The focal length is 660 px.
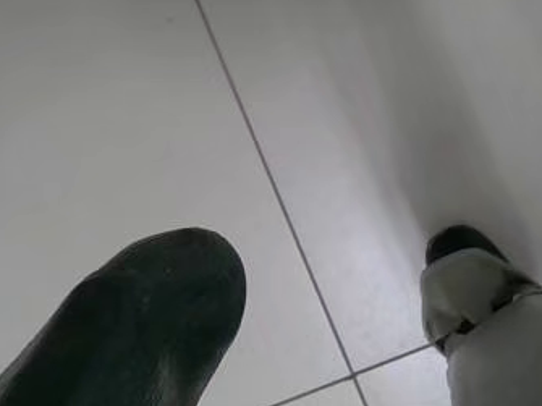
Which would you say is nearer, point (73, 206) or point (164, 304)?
point (164, 304)

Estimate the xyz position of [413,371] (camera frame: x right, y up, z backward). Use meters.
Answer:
(0.137, -0.161, -0.613)

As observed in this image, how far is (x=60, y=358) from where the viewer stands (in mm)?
66

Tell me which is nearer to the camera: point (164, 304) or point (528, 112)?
point (164, 304)

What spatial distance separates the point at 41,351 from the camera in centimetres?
6.8

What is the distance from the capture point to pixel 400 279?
60.6cm

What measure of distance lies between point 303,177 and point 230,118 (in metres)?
0.088

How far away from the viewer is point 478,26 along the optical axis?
22.79 inches

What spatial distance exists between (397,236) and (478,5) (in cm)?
22.4

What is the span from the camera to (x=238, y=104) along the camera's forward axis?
0.632 meters

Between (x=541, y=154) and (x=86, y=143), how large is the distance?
1.411ft

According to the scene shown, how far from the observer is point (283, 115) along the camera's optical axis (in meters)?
0.623

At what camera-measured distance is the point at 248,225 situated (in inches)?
24.94

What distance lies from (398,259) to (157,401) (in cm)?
54.9

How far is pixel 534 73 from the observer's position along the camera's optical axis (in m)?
0.571

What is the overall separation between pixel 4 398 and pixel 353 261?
56.2 centimetres

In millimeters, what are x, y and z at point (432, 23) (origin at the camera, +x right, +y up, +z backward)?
(148, 164, -587)

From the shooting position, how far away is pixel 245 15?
0.626m

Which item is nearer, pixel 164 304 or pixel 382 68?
pixel 164 304

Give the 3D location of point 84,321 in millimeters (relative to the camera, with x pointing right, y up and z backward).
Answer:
(-19, -12, -71)

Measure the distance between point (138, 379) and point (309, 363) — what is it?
0.577m
